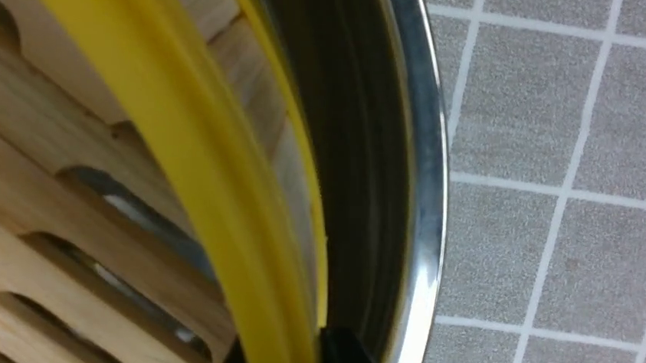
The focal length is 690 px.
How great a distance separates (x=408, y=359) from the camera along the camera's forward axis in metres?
0.16

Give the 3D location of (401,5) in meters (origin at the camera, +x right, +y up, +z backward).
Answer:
(0.015, 0.035, -0.140)

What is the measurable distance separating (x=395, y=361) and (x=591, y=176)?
9.1 cm

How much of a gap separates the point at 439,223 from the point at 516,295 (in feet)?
0.26

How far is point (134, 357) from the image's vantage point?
12.4 cm

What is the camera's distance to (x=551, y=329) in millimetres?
223

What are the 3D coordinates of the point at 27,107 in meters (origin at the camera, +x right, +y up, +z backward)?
(-0.048, 0.012, -0.111)

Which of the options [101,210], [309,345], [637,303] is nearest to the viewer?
[309,345]

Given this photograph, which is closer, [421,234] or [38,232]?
[38,232]

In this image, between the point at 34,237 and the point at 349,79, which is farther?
the point at 349,79

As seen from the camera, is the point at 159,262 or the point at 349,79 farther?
the point at 349,79

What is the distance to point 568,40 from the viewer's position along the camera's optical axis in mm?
200

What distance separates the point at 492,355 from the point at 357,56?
122mm

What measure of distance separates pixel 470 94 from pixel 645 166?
0.06 m

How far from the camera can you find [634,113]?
0.677 feet

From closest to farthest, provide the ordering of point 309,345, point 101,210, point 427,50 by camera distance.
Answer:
point 309,345
point 101,210
point 427,50

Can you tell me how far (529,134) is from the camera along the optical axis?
0.673ft

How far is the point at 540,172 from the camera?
0.686 feet

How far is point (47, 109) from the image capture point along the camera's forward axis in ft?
0.36

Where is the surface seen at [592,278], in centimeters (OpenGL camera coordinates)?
(8.3, -3.0, -21.9)

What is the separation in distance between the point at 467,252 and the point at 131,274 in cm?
12.2

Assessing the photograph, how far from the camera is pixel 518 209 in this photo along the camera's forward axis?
21.2 centimetres

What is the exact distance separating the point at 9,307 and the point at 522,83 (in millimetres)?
147
